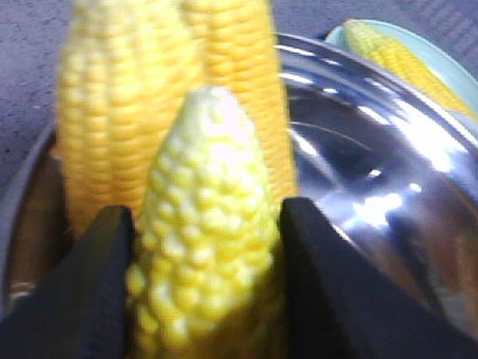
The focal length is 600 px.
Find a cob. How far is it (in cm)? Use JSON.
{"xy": [206, 278], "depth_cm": 9.2}
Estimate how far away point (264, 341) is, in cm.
10.5
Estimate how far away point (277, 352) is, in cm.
10.7
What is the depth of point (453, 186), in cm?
28.2
